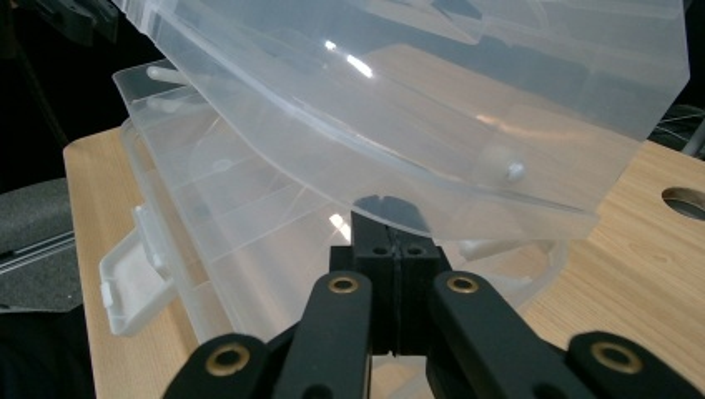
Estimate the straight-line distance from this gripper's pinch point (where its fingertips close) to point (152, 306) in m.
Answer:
0.161

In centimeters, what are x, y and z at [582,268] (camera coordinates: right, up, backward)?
(19.4, -5.8, -30.1)

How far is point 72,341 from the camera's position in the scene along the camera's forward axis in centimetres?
33.2

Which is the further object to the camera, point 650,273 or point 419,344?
point 650,273

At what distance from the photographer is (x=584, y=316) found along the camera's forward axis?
0.884 ft

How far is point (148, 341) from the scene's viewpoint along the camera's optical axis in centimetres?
26.9

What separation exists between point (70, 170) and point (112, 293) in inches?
12.25

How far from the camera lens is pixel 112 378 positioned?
25.0 centimetres

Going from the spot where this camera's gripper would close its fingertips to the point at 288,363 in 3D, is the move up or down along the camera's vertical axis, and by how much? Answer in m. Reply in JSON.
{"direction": "down", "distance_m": 0.017}

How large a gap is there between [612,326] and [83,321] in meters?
0.477

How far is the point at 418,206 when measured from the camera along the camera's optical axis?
0.324 feet

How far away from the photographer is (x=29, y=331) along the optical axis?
32.2cm

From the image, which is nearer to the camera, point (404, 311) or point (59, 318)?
point (404, 311)

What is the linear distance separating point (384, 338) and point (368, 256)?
19mm

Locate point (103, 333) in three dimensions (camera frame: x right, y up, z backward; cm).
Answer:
(-19.1, -10.3, -27.6)

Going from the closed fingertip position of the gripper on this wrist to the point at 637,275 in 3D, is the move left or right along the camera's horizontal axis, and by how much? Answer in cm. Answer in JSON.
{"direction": "right", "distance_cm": 22.6}

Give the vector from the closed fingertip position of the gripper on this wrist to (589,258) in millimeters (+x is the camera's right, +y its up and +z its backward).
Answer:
(195, -44, -196)

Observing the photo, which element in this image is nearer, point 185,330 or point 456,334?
point 456,334

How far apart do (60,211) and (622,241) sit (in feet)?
5.549

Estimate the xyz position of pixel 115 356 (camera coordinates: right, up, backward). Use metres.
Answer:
(-0.172, -0.115, -0.261)

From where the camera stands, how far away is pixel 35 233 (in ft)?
4.150

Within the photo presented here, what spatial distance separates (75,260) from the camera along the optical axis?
1169 millimetres

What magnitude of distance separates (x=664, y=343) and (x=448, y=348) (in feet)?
0.930

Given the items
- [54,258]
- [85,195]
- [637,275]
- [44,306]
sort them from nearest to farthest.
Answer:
1. [637,275]
2. [85,195]
3. [44,306]
4. [54,258]

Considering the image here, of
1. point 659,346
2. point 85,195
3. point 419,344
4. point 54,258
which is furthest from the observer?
point 54,258

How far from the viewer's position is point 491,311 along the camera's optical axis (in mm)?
62
